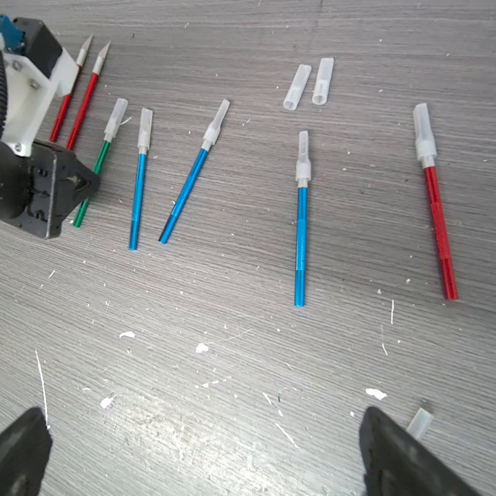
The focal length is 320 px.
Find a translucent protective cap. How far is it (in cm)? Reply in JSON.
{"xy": [324, 76], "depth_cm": 28.9}
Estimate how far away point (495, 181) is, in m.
0.237
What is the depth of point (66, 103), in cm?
39.1
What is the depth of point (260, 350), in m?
0.266
